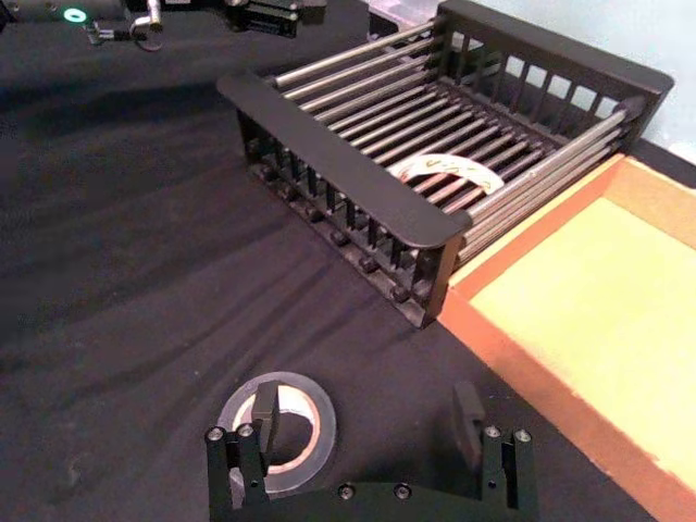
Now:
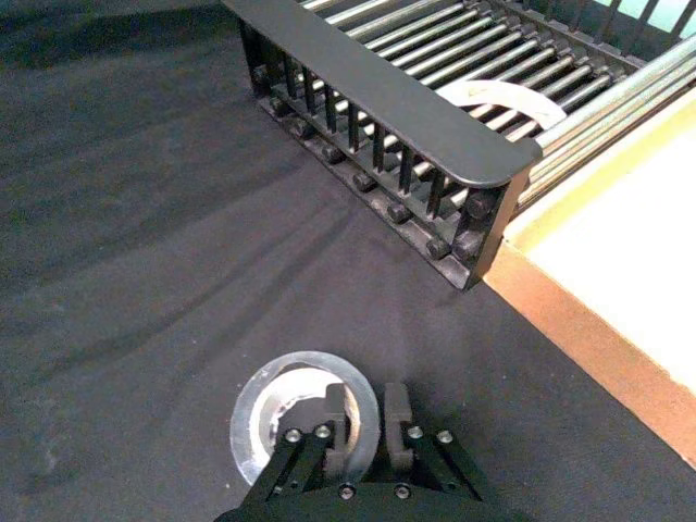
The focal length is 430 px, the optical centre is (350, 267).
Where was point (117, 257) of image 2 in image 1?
[129, 301]
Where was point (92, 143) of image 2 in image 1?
[106, 202]
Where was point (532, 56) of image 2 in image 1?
[479, 132]
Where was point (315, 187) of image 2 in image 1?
[299, 242]
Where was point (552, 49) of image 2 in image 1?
[497, 127]
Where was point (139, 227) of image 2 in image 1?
[148, 276]
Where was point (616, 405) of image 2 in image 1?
[540, 419]
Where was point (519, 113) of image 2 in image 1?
[468, 181]
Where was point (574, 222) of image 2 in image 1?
[512, 271]
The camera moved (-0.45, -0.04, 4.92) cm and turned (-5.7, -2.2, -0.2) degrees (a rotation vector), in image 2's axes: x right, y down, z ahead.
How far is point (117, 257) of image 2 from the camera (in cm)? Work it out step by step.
Match in image 1: (129, 301)
Lens distortion: small
Corrected for the turn = (129, 301) rotated by (5.7, 2.2, 0.2) degrees = (150, 257)
Disparity in x = 150 - 117 = 33 px
Pixels from centre = 150 - 350 = -200 px
Depth = (focal length * move right - pixels from centre * move ahead) / disparity = (430 * (-0.45) - (-200) * 4.92) / 33 = (-193.5 - (-984)) / 33 = 790.5 / 33 = 24.0 cm
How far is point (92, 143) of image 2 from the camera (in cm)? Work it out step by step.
Match in image 1: (106, 202)
Lens distortion: small
Corrected for the turn = (106, 202) rotated by (5.7, 2.2, 0.2) degrees = (123, 158)
Disparity in x = 123 - 92 = 31 px
Pixels from centre = 123 - 350 = -227 px
Depth = (focal length * move right - pixels from centre * move ahead) / disparity = (430 * (-0.45) - (-227) * 4.92) / 31 = (-193.5 - (-1116.84)) / 31 = 923.34 / 31 = 29.8 cm
